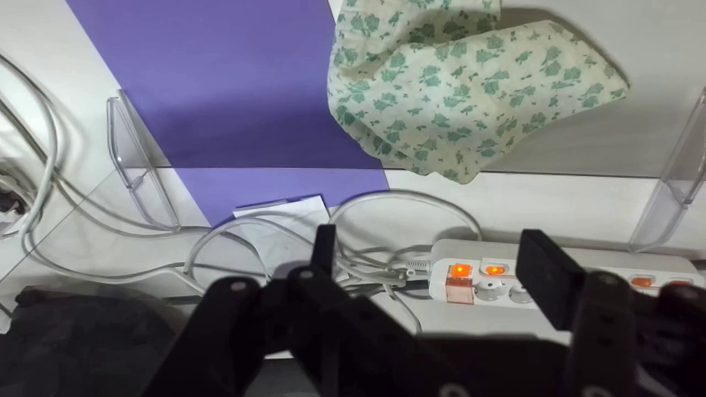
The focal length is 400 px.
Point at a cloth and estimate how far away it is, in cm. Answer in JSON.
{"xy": [469, 99], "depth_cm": 36.9}
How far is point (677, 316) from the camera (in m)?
0.11
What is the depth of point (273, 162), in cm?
49.2
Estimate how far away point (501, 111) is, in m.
0.38
